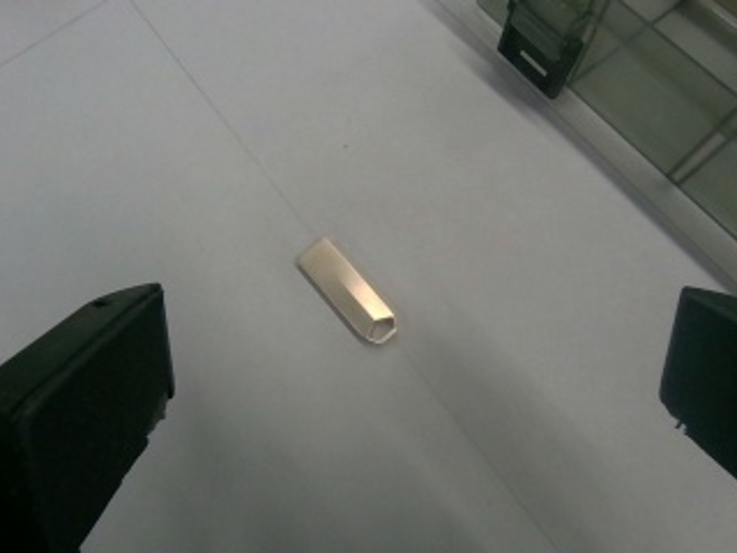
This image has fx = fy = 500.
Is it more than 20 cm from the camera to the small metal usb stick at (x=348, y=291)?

No

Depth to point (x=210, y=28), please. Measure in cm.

Approximately 19 cm

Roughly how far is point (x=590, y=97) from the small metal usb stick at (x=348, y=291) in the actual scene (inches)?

Approximately 4 in

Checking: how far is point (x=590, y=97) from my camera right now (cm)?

Approximately 16 cm

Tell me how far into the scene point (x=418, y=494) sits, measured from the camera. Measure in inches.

Approximately 6 in

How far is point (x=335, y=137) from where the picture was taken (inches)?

Approximately 7 in

